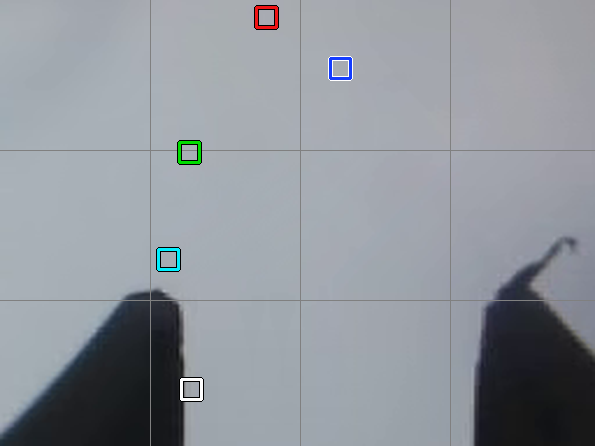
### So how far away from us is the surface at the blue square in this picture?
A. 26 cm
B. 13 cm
A.

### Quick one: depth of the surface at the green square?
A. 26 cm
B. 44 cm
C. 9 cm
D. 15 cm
A.

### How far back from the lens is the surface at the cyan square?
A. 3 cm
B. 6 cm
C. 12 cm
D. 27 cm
D.

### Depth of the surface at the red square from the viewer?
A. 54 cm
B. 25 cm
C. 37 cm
B.

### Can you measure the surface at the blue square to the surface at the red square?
2 cm.

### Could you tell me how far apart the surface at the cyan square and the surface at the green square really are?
3 cm.

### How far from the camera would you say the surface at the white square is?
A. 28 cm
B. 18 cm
A.

